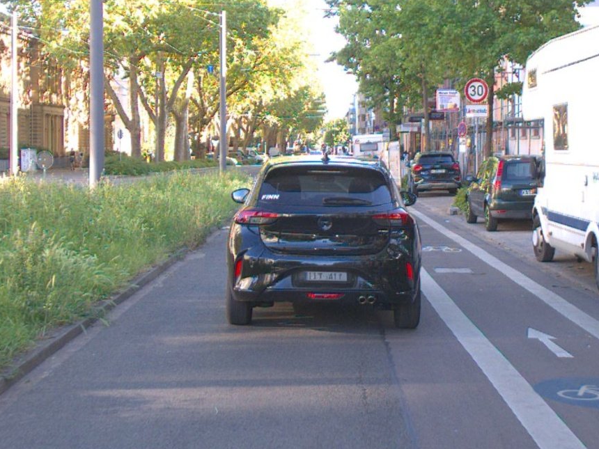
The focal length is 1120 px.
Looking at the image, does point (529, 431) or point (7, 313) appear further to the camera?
point (7, 313)

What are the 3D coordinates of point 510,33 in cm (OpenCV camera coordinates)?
(517, -444, 2718)

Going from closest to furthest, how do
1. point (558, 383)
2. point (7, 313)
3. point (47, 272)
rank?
point (558, 383) < point (7, 313) < point (47, 272)

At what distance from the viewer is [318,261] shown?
9.05 metres

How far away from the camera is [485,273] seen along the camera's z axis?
15073 millimetres

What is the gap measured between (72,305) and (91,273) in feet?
2.69

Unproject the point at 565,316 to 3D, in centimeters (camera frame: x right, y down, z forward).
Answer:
(270, 89, 1137)

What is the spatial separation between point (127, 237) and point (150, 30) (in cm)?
6201

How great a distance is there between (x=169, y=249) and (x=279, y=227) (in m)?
7.17

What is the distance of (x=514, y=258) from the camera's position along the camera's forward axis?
1757 centimetres

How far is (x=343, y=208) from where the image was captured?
30.2 ft

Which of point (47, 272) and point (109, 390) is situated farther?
point (47, 272)

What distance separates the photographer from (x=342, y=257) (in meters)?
9.02

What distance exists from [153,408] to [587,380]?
3.19 metres

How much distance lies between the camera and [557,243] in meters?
14.4

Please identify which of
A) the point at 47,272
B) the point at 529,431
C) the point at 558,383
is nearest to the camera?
the point at 529,431

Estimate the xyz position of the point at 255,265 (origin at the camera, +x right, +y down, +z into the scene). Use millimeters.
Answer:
(-347, 307, 9033)

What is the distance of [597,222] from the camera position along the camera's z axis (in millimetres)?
12222

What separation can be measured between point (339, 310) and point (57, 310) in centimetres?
238

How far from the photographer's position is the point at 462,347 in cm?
944

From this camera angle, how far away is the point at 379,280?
29.7ft

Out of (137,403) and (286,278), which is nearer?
(137,403)

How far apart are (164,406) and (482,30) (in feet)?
70.9
